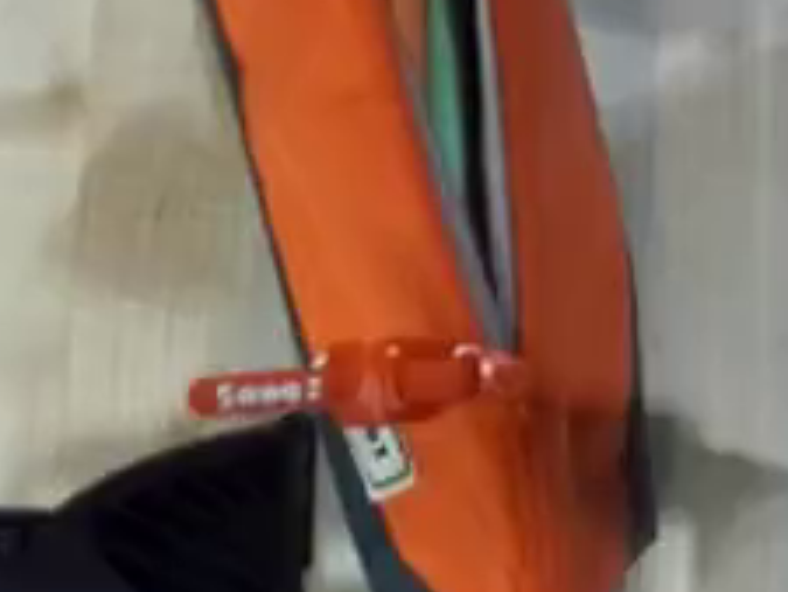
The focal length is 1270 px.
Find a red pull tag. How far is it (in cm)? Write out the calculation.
Position in the image: (379, 383)
Endpoints: (190, 395), (522, 375)
Span in pixels = √((522 − 190)² + (395 − 375)²) = 333 px
True span ≈ 6.6 cm
Distance from the camera = focal length × true span / span in pixels = 1270 × 6.6 / 333 = 25.2 cm
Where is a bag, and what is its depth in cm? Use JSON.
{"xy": [386, 8], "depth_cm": 26.6}
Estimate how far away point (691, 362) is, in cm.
34.9
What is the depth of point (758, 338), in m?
0.349
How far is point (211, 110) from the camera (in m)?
0.363
